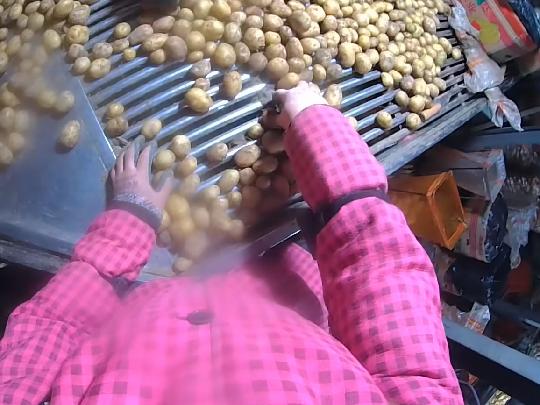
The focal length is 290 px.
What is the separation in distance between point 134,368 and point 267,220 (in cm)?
40.8

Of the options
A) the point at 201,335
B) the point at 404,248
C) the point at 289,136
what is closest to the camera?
the point at 201,335

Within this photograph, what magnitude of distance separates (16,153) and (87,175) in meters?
0.185

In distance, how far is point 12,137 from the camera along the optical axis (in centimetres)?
39.1

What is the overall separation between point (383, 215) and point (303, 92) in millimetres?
256

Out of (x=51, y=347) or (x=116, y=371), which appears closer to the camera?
(x=116, y=371)

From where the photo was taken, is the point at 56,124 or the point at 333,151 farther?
the point at 56,124

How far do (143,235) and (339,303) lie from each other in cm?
27.9

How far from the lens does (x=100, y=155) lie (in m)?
0.450

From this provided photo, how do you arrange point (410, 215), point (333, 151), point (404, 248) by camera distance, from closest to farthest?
point (404, 248) → point (333, 151) → point (410, 215)

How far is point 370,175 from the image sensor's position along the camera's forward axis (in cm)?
32.9

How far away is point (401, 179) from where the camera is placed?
5.100ft

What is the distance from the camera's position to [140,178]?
0.407 meters

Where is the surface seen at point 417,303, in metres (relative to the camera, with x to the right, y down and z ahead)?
(0.137, 0.087, 0.225)

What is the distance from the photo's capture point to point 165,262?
1.624 ft

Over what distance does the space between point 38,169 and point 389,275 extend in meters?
0.587

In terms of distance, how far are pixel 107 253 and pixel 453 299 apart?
6.779 ft

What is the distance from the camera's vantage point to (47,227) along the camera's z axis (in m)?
0.405

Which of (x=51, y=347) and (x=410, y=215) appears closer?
(x=51, y=347)

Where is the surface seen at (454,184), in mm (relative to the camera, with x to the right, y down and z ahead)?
(806, -89, 1060)

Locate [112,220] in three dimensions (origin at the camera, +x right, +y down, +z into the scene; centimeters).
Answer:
(-21.8, 2.4, 36.0)

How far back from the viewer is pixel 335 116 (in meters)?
0.377

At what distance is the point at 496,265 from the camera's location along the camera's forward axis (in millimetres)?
1334
